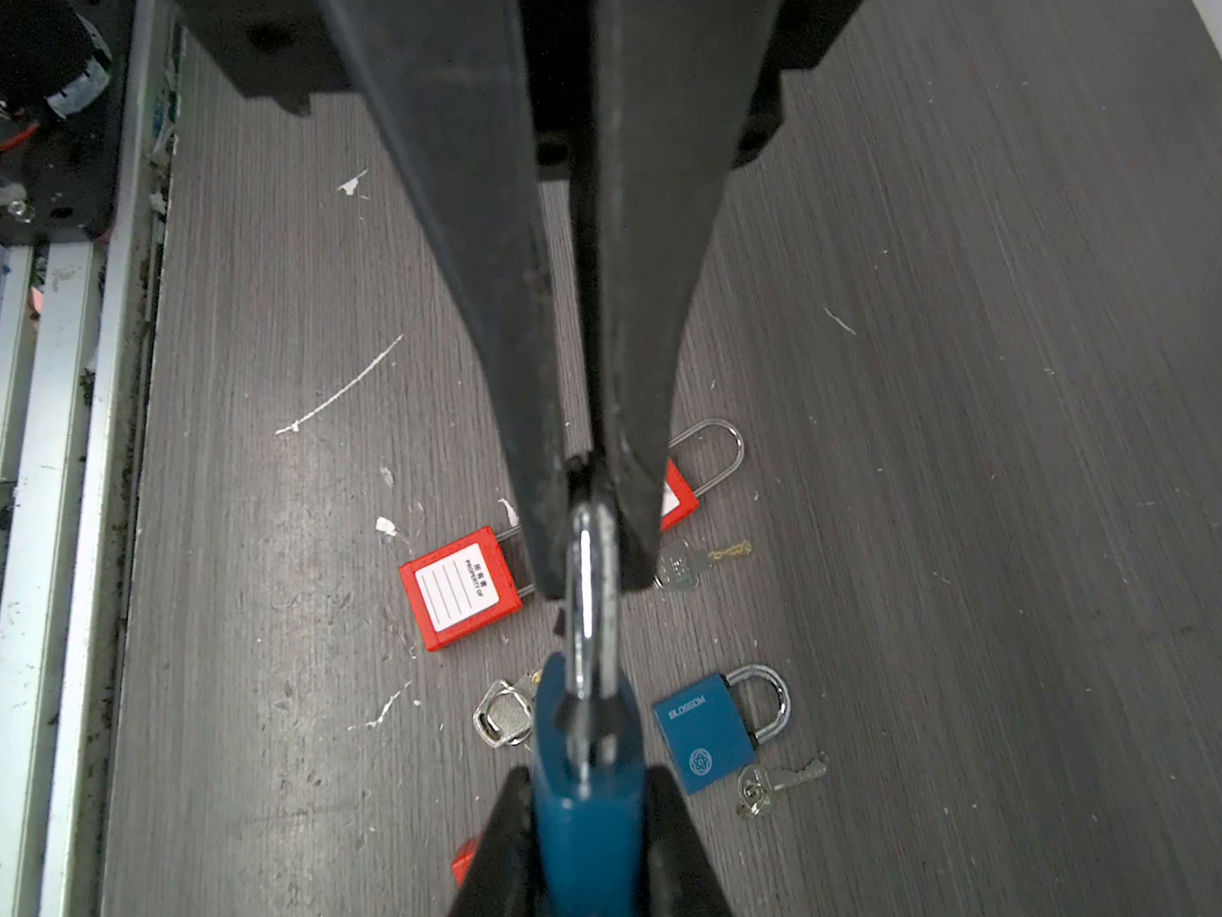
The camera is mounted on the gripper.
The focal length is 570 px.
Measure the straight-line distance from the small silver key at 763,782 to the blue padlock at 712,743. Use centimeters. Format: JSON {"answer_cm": 3.4}
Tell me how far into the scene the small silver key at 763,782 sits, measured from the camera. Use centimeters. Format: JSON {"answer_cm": 26.0}
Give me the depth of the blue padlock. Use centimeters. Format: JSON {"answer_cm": 25.1}
